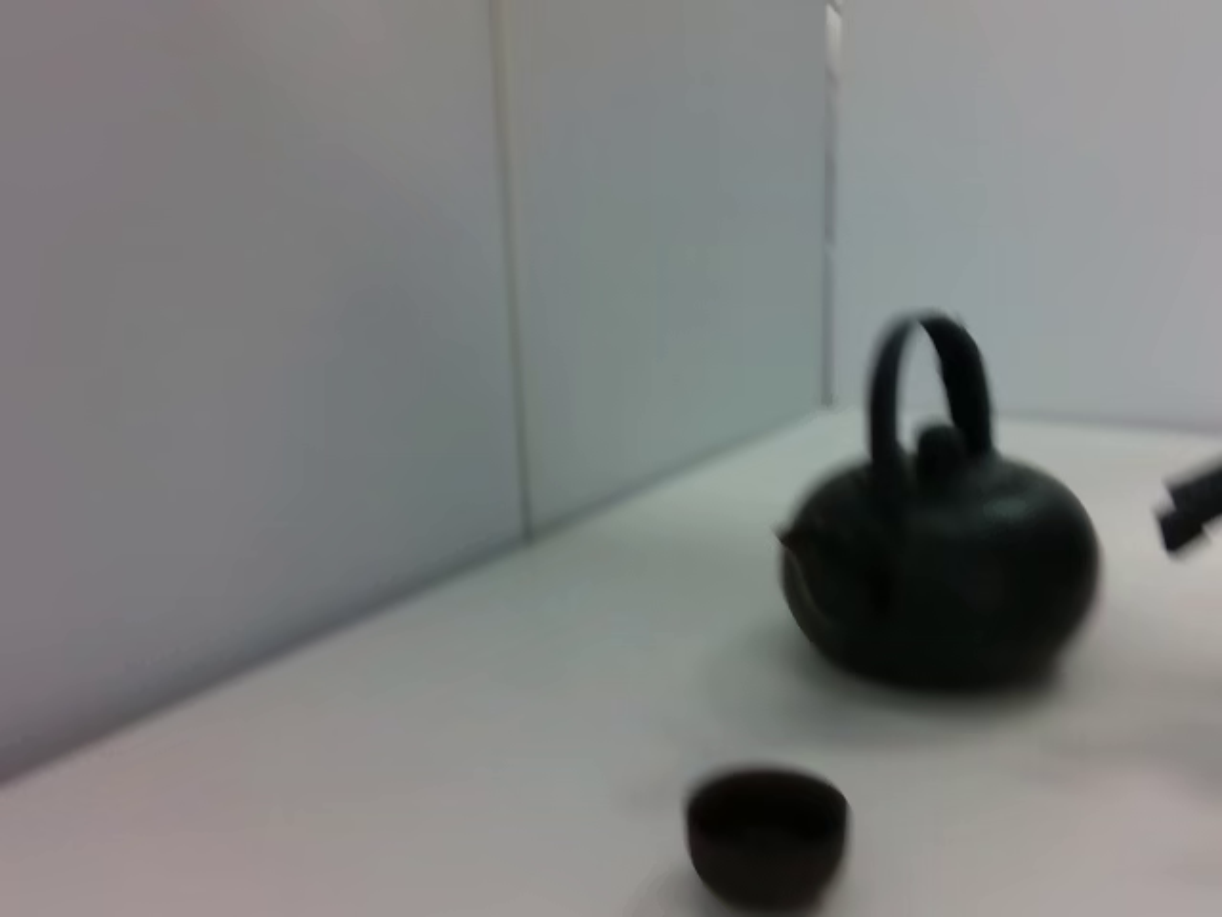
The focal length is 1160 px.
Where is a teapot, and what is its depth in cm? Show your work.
Position in the image: (940, 564)
Edge pixels: (850, 468), (1092, 594)
Apparent span = √((1092 - 850)² + (594 - 468)²) = 273 px
Actual span ≈ 10.9 cm
Depth = focal length · actual span / apparent span = 1160 · 10.9 / 273 = 46.3 cm
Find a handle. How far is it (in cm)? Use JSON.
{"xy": [965, 383], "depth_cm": 52.5}
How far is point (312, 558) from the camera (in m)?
0.59
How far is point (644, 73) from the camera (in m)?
0.74
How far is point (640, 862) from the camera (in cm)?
38.8
